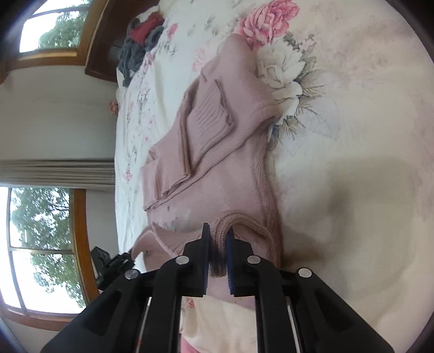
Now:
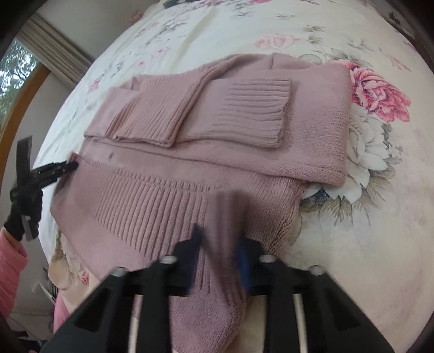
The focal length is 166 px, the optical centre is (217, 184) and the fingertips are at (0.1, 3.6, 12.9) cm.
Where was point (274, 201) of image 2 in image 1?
[249, 160]
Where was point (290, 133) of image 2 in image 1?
[234, 112]
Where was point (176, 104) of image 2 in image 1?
[177, 149]
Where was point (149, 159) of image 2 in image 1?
[188, 191]
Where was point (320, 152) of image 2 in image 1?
[250, 106]
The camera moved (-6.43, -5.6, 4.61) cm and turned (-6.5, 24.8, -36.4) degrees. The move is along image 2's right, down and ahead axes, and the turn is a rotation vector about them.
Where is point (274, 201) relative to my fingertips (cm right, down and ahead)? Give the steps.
In image 1: (249, 160)
Lens distortion: small
Without the rotation = (249, 160) rotated by (6.5, -24.8, 36.4) degrees = (195, 143)
Parallax in x = 195 − 274 = -79 px
Pixels from centre = 195 − 217 = -22 px
Depth = (focal length × move right − pixels from centre × move ahead) ÷ parallax = (166 × (-6.43) − (-22) × 4.61) ÷ (-79) = (-1067.38 − (-101.42)) ÷ (-79) = -965.96 ÷ (-79) = 12.2 cm
Right of the camera ≈ 4.4 cm
Down from the camera ≈ 1.3 cm
From the fingertips = (right, down, depth) − fingertips = (4.4, 1.3, 12.2) − (0.1, 3.6, 12.9) = (4.3, -2.3, -0.7) cm
If I closed now, would that point be between the fingertips? no
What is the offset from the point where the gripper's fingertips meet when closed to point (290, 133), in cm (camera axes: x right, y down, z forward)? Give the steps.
In image 1: (234, 112)
Lens distortion: large, but it has little effect on this depth
Without the rotation = (234, 112) rotated by (6.5, -24.8, 36.4) degrees = (213, 93)
Parallax in x = 213 − 290 = -77 px
Pixels from centre = 213 − 217 = -4 px
Depth = (focal length × move right − pixels from centre × move ahead) ÷ parallax = (166 × (-6.43) − (-4) × 4.61) ÷ (-77) = (-1067.38 − (-18.44)) ÷ (-77) = -1048.94 ÷ (-77) = 13.6 cm
Right of the camera ≈ 6.7 cm
Down from the camera ≈ -4.6 cm
From the fingertips = (right, down, depth) − fingertips = (6.7, -4.6, 13.6) − (0.1, 3.6, 12.9) = (6.6, -8.2, 0.7) cm
If I closed now, would that point be between the fingertips? no
